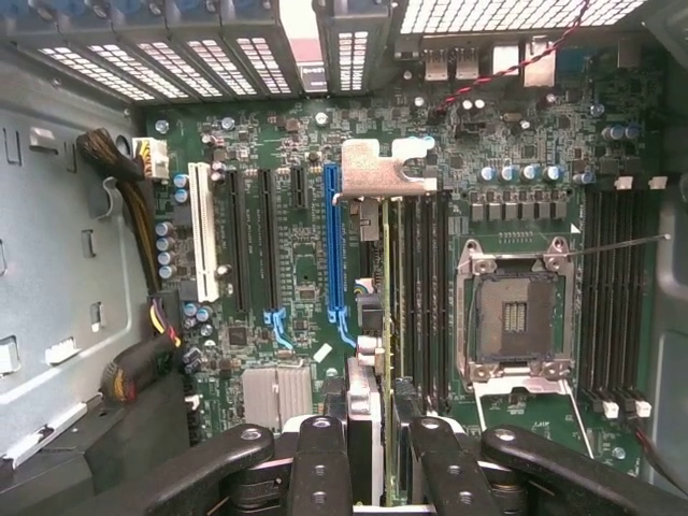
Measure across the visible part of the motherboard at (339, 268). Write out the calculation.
Real span ≈ 31.6 cm
Edge pixels: (160, 273), (651, 260)
Span in the image = √((651 − 160)² + (273 − 260)²) = 491 px
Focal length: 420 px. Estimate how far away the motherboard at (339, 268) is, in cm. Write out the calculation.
Distance from the camera = focal length × real span / span in the image = 420 × 31.6 / 491 = 27.0 cm
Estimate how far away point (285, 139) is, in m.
0.264
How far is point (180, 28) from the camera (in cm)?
15.6
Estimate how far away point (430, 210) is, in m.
0.264
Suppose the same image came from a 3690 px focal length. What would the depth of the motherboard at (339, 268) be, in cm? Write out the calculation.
Distance from the camera = focal length × real span / span in the image = 3690 × 31.6 / 491 = 237.5 cm
